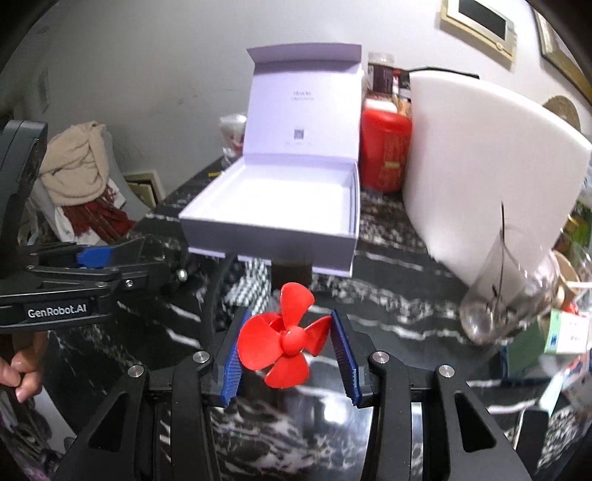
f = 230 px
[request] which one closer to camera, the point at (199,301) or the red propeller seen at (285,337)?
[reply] Looking at the point at (199,301) and the red propeller seen at (285,337), the camera sits closer to the red propeller seen at (285,337).
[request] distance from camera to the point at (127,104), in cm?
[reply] In this image, the depth of the point at (127,104) is roughly 62.5cm.
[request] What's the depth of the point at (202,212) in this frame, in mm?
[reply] The depth of the point at (202,212) is 319mm.
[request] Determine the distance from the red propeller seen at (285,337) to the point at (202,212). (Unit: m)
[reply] Measured in 3D, the distance from the red propeller seen at (285,337) to the point at (202,212) is 0.274m.
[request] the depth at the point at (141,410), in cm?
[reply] The distance from the camera to the point at (141,410) is 4.6cm.
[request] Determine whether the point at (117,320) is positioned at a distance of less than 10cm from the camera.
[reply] no
